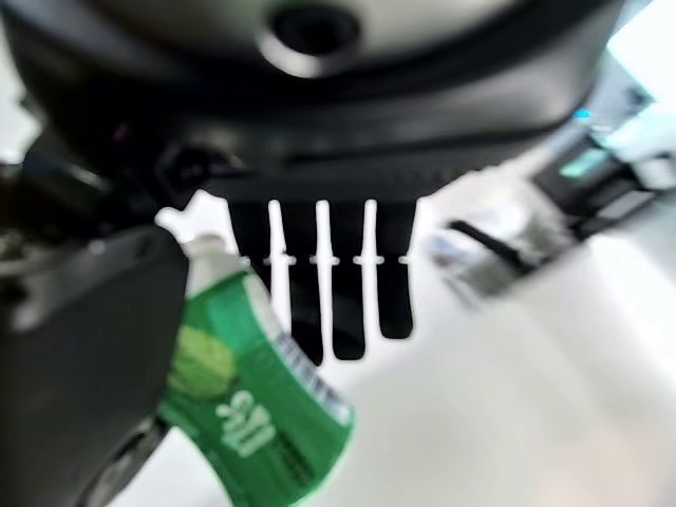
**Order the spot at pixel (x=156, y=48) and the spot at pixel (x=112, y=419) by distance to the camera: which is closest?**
The spot at pixel (x=156, y=48)

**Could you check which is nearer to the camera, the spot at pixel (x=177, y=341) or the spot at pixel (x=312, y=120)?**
The spot at pixel (x=312, y=120)

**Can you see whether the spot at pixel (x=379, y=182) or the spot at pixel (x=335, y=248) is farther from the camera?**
The spot at pixel (x=335, y=248)

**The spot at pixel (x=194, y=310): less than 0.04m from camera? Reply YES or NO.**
NO

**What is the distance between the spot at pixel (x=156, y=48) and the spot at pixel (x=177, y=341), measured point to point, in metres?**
0.055m

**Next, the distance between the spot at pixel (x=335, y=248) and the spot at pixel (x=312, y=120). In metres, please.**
0.075m

